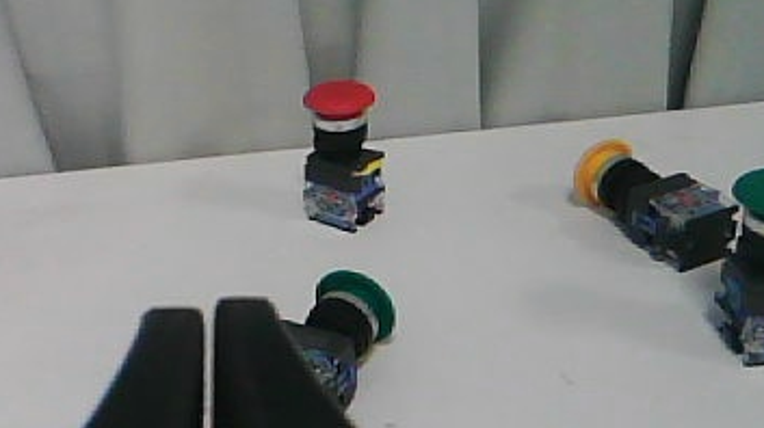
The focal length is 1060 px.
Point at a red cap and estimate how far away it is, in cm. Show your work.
Pixel: (336, 100)
Edges: (304, 100), (375, 100)
Span in the image = 375 − 304 = 71 px
True span ≈ 3.8 cm
Distance from the camera = focal length × true span / span in the image = 1060 × 3.8 / 71 = 56.7 cm
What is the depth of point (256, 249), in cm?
57.4
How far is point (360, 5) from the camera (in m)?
0.649
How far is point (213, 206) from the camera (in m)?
0.621
